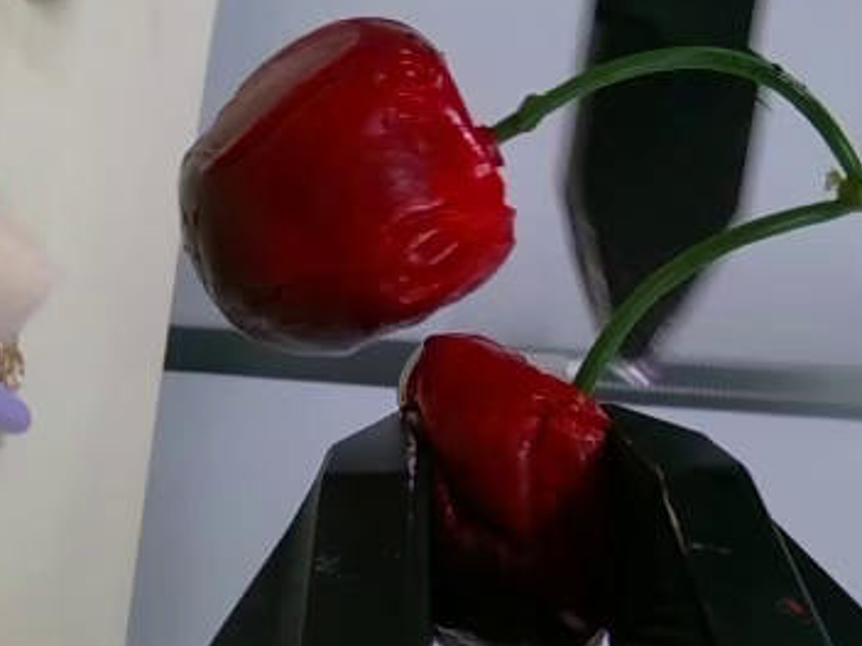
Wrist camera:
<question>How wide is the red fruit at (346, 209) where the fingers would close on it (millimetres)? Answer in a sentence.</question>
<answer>Width-wise, the red fruit at (346, 209) comes in at 29 mm.</answer>
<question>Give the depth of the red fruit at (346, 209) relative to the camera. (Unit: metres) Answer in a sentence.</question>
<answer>Looking through the camera, the red fruit at (346, 209) is about 0.085 m away.</answer>
